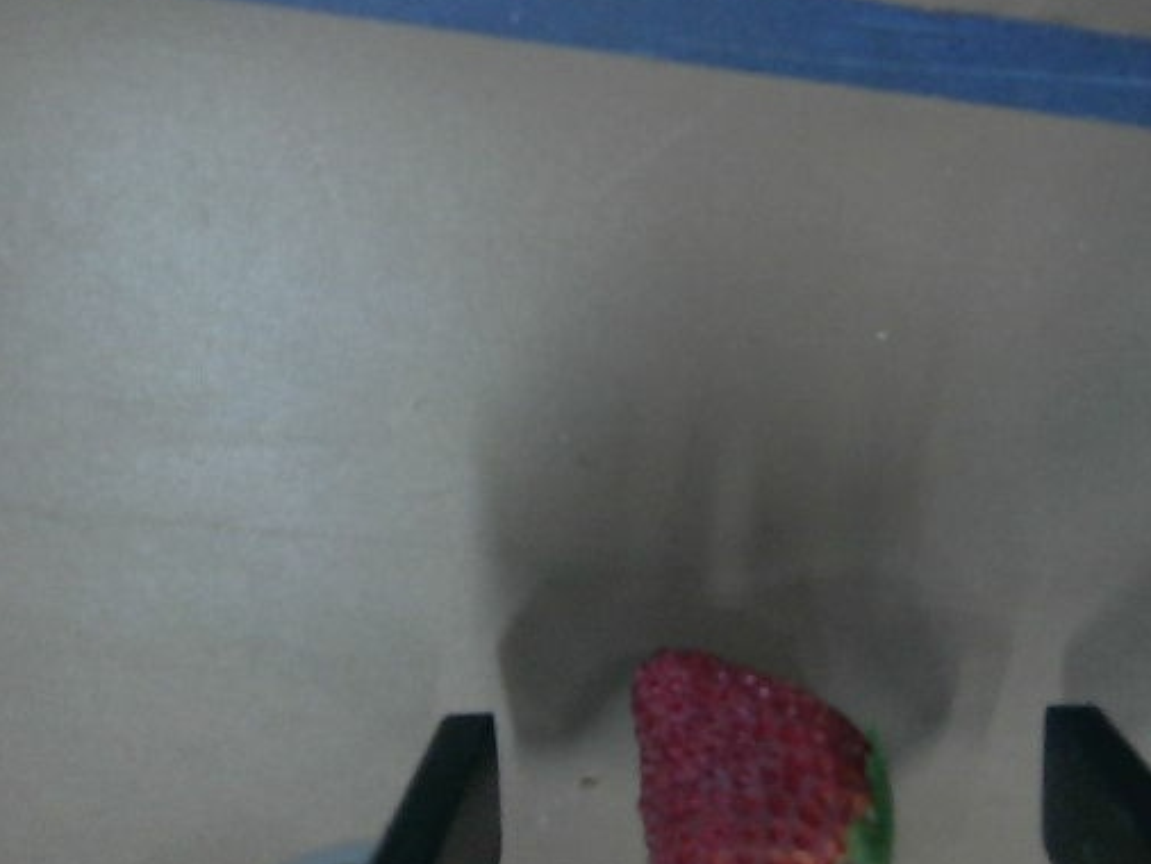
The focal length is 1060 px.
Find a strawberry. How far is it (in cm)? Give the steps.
Pixel: (765, 792)
Edge pixels: (642, 781), (885, 781)
Span in the image = 885 - 642 = 243 px
Actual span ≈ 3.1 cm
Distance = focal length * actual span / span in the image = 1060 * 3.1 / 243 = 13.5 cm
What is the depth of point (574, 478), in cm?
14.2
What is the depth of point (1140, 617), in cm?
14.9
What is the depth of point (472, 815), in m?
0.13
